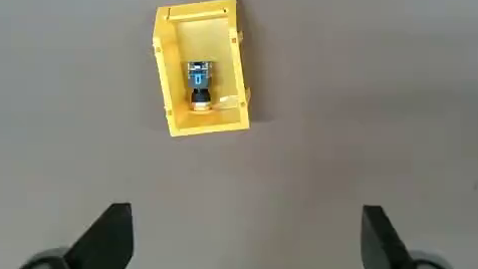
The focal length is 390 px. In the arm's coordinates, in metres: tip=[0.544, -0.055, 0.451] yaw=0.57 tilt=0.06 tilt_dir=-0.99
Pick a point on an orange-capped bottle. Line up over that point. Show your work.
Orange-capped bottle: at (198, 85)
Spot straight below the gripper: (269, 62)
Error right in the image ≈ -0.102 m
Error up in the image ≈ -0.027 m
Image right, in the arm's axes = (cos(yaw), sin(yaw)) = (cos(0.57), sin(0.57)) = (0.842, 0.540)
Image up, in the arm's axes = (-sin(yaw), cos(yaw)) = (-0.540, 0.842)
Move = error right · image right + error up · image up = -0.102 · (0.842, 0.540) + (-0.027) · (-0.540, 0.842) = (-0.071, -0.078) m
Target = tip + move = (0.544, -0.055) + (-0.071, -0.078) = (0.473, -0.133) m
Distance to move = √((-0.071)² + (-0.078)²) = 0.105 m
Lined up to begin with (within 0.02 m)? 0.105 ≥ 0.02, so no
